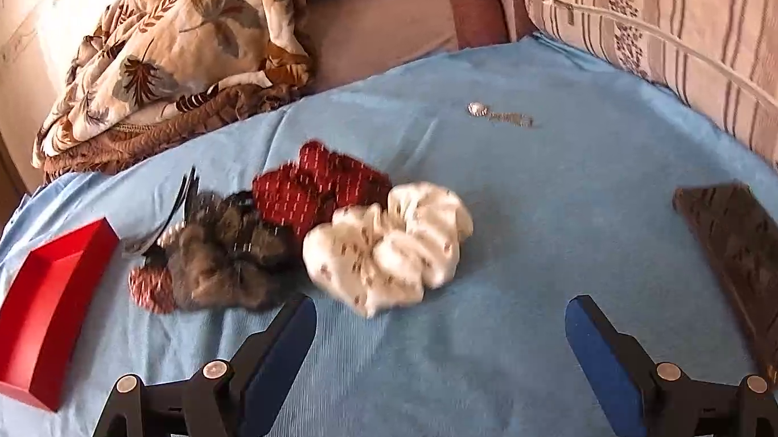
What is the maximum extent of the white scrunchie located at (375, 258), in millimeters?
97

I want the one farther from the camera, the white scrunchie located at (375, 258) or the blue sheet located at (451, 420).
white scrunchie

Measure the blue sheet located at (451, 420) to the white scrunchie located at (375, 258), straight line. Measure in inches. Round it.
4

